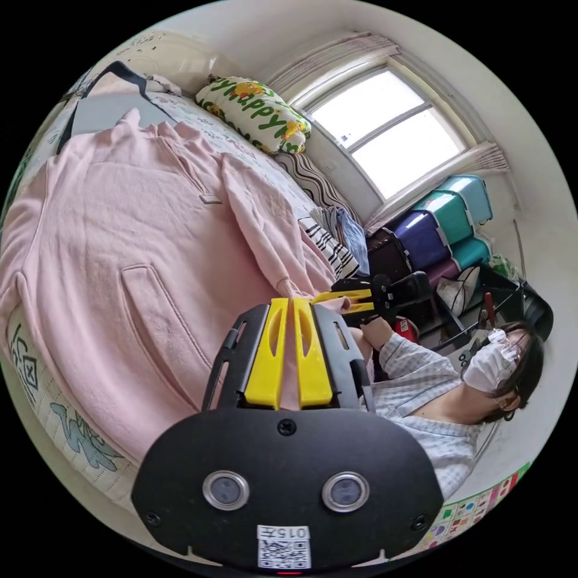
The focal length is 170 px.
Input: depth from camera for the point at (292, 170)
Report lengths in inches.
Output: ~49.8 in
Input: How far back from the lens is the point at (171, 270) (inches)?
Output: ~6.5 in
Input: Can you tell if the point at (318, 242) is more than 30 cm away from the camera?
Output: yes
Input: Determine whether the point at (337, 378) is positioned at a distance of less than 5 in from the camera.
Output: yes
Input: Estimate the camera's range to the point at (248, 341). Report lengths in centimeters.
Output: ~8.5 cm
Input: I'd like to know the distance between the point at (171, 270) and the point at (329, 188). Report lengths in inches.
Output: ~63.3 in
